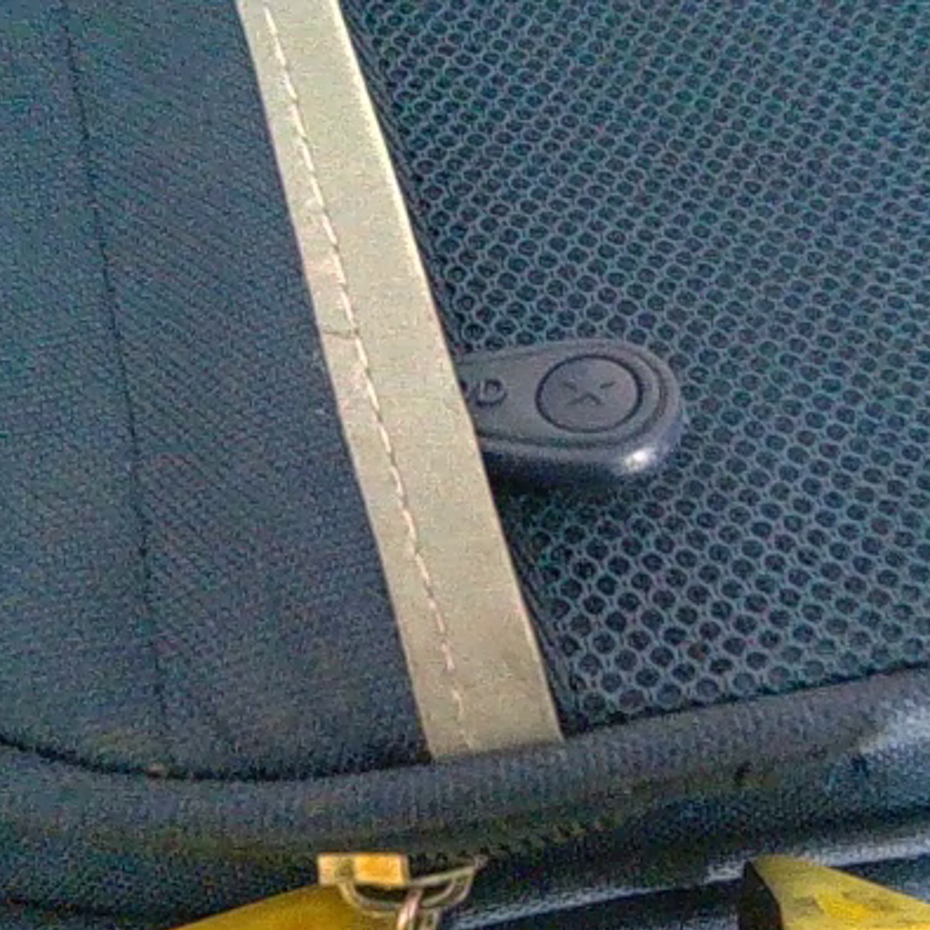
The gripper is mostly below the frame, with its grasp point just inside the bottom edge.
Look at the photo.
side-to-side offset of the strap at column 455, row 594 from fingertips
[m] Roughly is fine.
left: 0.01 m
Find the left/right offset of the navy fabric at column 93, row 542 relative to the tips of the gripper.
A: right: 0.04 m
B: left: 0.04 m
B
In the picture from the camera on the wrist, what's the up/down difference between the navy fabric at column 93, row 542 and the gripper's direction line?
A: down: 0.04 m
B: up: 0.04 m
B
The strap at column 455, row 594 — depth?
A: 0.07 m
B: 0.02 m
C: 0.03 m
A
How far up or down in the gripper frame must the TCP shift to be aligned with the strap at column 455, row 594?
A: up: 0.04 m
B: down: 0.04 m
A
